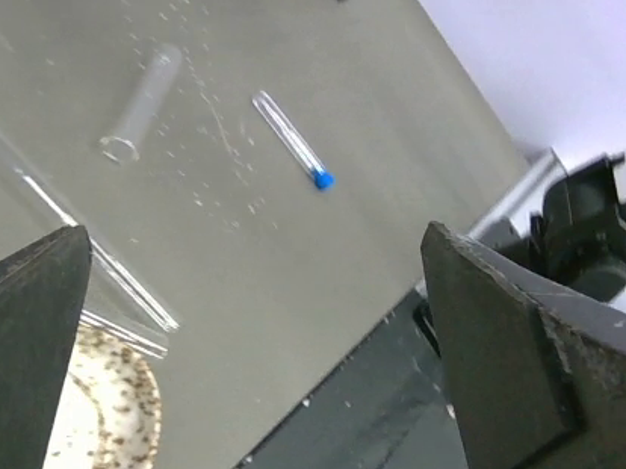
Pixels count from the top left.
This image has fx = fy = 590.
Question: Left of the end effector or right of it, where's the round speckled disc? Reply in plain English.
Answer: Compared with the jaws, the round speckled disc is off to the left.

